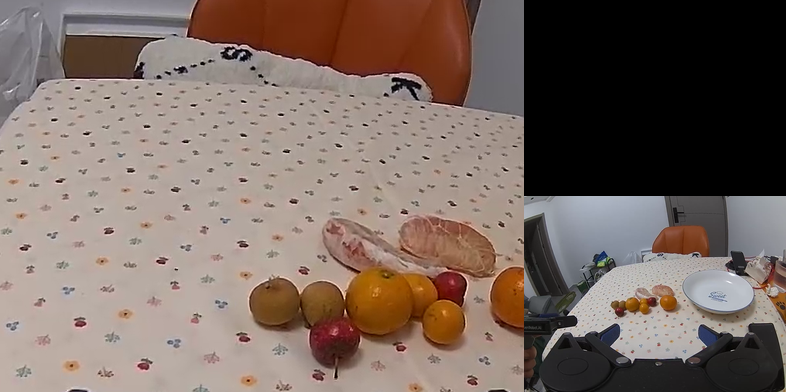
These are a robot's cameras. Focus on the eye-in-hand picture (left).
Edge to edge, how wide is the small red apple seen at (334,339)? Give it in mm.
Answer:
26
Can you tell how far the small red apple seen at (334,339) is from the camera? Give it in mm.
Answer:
290
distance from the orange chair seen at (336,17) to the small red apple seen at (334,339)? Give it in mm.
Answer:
792
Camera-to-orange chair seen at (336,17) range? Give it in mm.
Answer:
934
